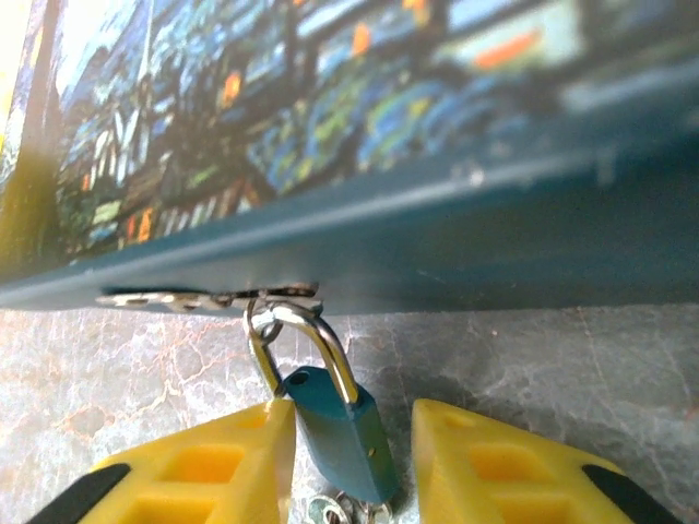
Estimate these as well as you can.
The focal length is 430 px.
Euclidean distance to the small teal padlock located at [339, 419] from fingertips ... 1.1 cm.
